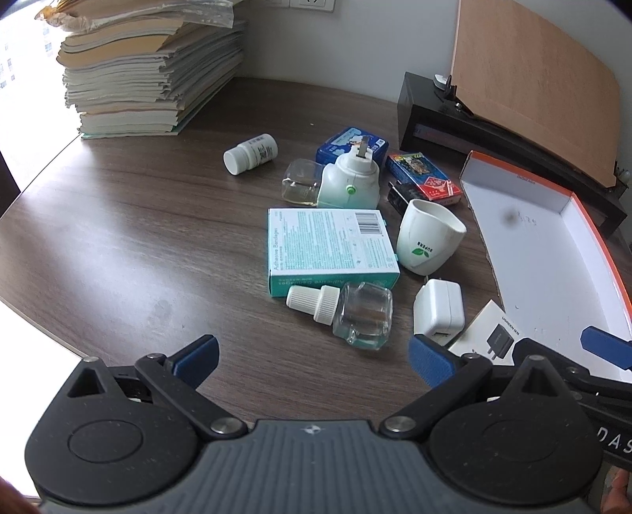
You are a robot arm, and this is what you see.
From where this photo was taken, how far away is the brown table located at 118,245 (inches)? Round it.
Estimated at 10 inches.
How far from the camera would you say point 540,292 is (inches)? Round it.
About 10 inches from the camera.
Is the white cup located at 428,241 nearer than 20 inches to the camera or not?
yes
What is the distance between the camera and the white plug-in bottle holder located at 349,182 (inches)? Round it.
That's 10 inches.
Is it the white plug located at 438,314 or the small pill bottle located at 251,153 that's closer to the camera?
The closer one is the white plug.
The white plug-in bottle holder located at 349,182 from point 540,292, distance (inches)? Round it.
10 inches or so.
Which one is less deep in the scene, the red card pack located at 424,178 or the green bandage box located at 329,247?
Pretty sure it's the green bandage box.
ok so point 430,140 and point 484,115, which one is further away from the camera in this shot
Point 430,140 is farther.
